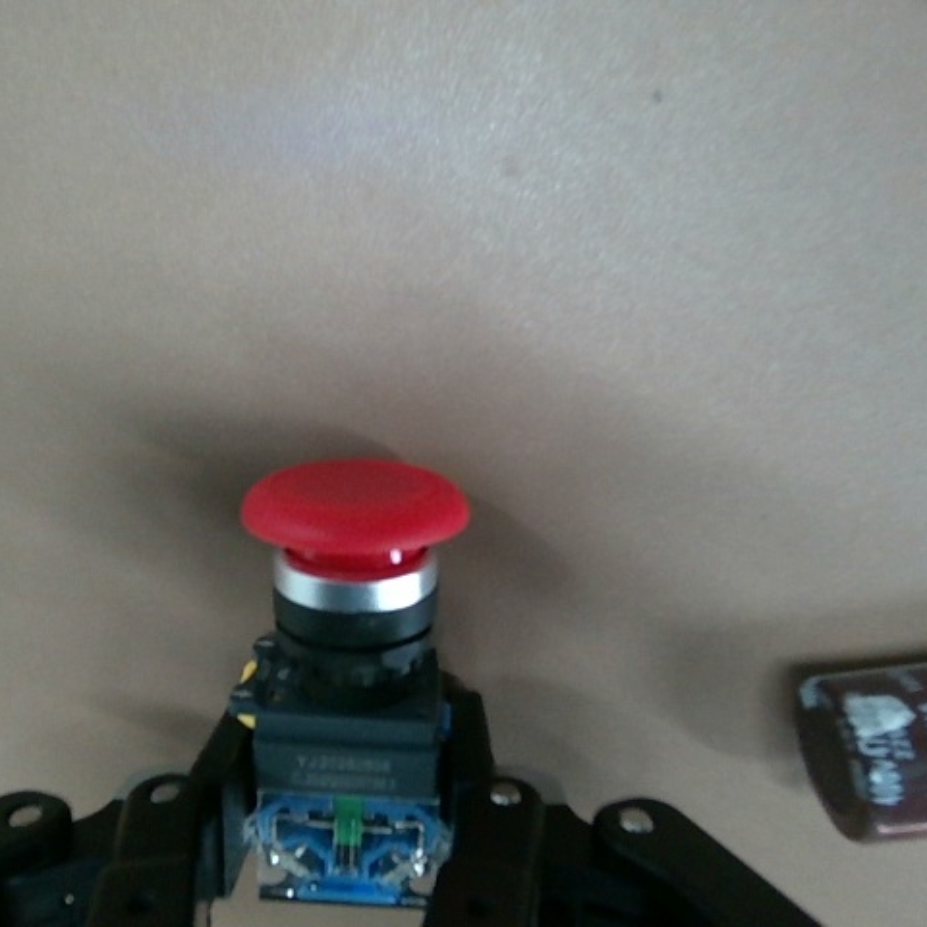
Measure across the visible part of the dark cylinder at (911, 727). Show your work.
Physical size ≈ 3.0 cm
Edge pixels: (907, 663), (920, 834)
Size in the image = √((920 − 907)² + (834 − 663)²) = 171 px
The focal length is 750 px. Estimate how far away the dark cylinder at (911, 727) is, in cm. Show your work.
Depth = focal length × physical size / size in the image = 750 × 3.0 / 171 = 13.2 cm
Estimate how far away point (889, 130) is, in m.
0.13
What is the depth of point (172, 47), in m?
0.13
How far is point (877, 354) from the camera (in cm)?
13.7
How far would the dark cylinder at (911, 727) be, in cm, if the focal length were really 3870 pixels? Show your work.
Depth = focal length × physical size / size in the image = 3870 × 3.0 / 171 = 67.9 cm
